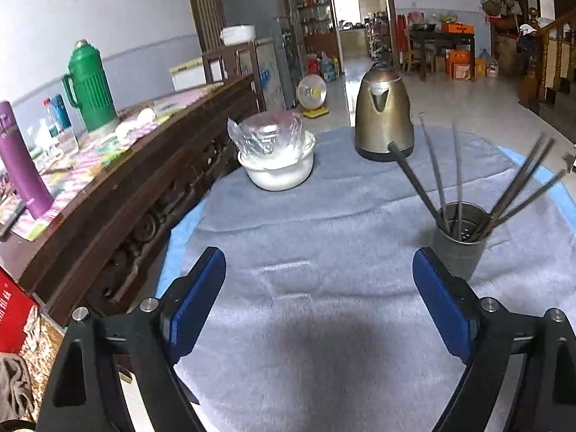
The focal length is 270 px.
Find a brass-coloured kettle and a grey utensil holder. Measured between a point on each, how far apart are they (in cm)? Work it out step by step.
Brass-coloured kettle: pixel (383, 120), depth ≈ 59.0 cm
Grey utensil holder: pixel (460, 257), depth ≈ 28.9 cm
Gap across the image ≈ 23.4 cm
Depth gap = 59.0 − 28.9 = 30.1 cm
Total distance = √(gap across the image² + depth gap²) = √(23.4² + 30.1²) = 38.1 cm
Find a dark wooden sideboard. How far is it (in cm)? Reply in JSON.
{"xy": [95, 255], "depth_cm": 31.6}
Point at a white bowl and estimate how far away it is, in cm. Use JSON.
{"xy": [232, 34], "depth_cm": 204.0}
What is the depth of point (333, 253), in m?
0.43
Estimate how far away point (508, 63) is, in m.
3.42
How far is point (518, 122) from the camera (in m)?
2.06
